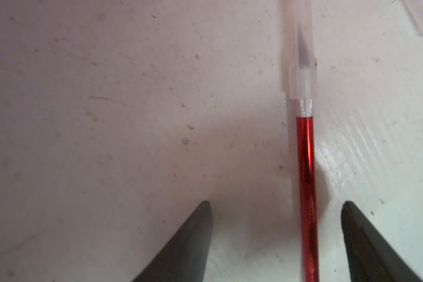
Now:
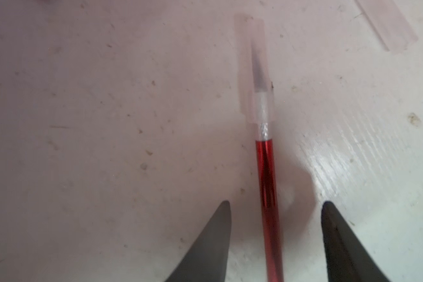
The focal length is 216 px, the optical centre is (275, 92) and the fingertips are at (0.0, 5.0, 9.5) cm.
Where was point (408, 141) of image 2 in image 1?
out of view
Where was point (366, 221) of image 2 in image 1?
[394, 200]
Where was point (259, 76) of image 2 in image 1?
[303, 53]
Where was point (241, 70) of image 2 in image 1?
[284, 47]
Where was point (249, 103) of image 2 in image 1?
[293, 79]
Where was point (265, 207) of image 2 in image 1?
[303, 183]
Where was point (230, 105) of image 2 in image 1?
[271, 82]
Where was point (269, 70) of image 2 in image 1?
[313, 47]
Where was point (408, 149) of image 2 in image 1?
out of view
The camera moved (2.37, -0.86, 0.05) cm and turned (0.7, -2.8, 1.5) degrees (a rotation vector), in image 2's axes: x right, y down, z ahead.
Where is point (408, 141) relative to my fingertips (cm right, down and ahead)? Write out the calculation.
In image 1: out of view, so can't triangulate
Depth by eye ≈ 11.0 cm
Right of the camera ≈ 6.8 cm
Down from the camera ≈ 2.3 cm
From the fingertips = (right, down, depth) - fingertips = (6.8, 2.3, 11.0) - (0.0, 5.0, 9.5) = (6.8, -2.7, 1.5) cm
If I closed now, would that point be between the fingertips? no
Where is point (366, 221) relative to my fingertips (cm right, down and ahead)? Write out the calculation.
In image 1: (394, 200)
Lens distortion: small
Without the rotation = (394, 200) rotated by (-0.7, 2.8, -1.5) degrees = (412, 203)
Shift in x = 412 - 366 = 46 px
Pixels from centre = 412 - 275 = 137 px
Depth = (focal length × move right - pixels from centre × move ahead) / shift = (216 × 2.37 - 137 × 0.05) / 46 = (511.92 - 6.85) / 46 = 505.07 / 46 = 11.0 cm
Right of the camera ≈ 4.6 cm
Down from the camera ≈ 6.2 cm
From the fingertips = (right, down, depth) - fingertips = (4.6, 6.2, 11.0) - (0.0, 5.0, 9.5) = (4.6, 1.2, 1.5) cm
If I closed now, would that point be between the fingertips? maybe
